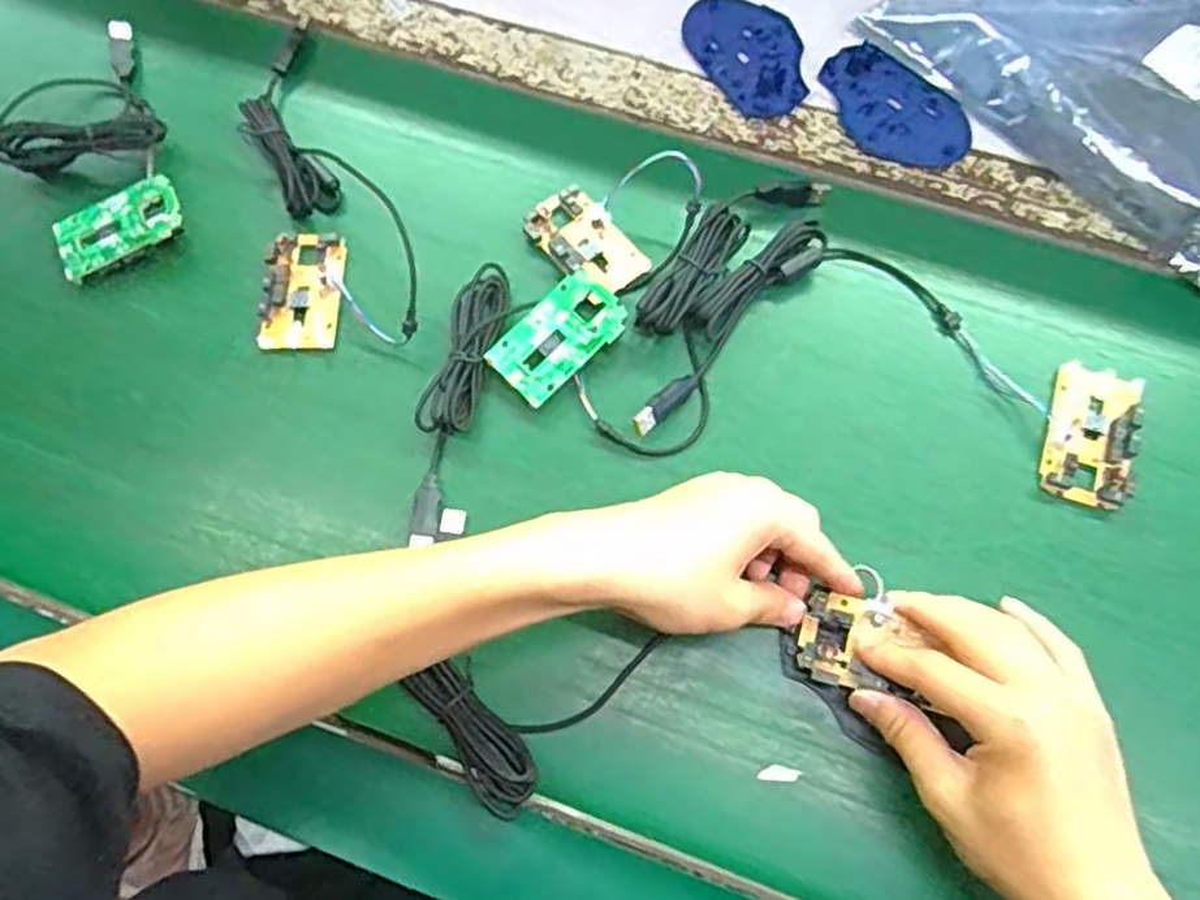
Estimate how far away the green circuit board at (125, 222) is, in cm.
50.2
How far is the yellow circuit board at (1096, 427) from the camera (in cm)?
45.4
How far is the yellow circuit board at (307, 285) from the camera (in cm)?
49.7
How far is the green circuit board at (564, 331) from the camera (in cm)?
47.4
